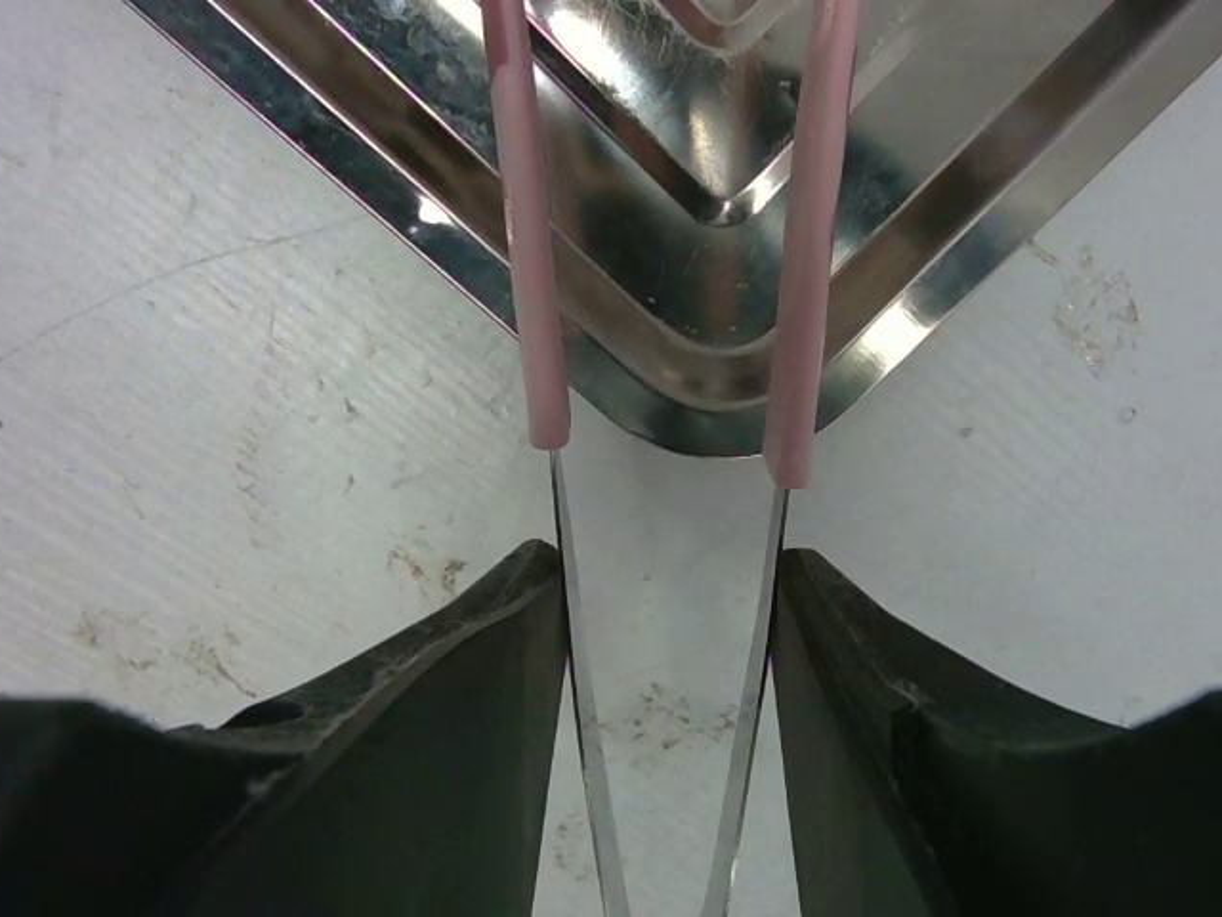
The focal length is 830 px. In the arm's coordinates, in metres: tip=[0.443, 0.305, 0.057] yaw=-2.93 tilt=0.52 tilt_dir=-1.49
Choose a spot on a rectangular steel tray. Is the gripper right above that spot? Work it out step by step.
Rectangular steel tray: at (1012, 86)
Going straight down, the gripper lands at: (654, 474)
Error right in the image ≈ 0.072 m
Error up in the image ≈ 0.081 m
Image right, in the arm's axes = (cos(yaw), sin(yaw)) = (cos(-2.93), sin(-2.93)) = (-0.978, -0.210)
Image up, in the arm's axes = (-sin(yaw), cos(yaw)) = (0.210, -0.978)
Move = error right × image right + error up × image up = 0.072 × (-0.978, -0.210) + 0.081 × (0.210, -0.978) = (-0.053, -0.094) m
Target = tip + move = (0.443, 0.305) + (-0.053, -0.094) = (0.390, 0.211) m
Distance to move = √((-0.053)² + (-0.094)²) = 0.108 m
Lined up (within 0.02 m)? 0.108 ≥ 0.02, so no
